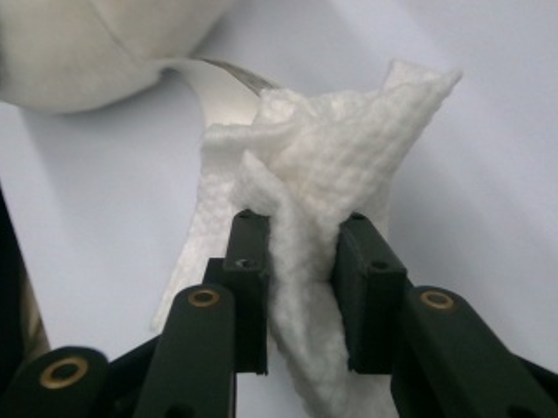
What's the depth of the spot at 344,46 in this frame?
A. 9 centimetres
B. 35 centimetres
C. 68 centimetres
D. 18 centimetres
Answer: D
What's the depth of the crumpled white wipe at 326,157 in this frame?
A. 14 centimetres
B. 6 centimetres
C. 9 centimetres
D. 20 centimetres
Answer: C
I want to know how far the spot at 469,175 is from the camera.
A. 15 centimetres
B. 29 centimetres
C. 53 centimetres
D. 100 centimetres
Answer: A
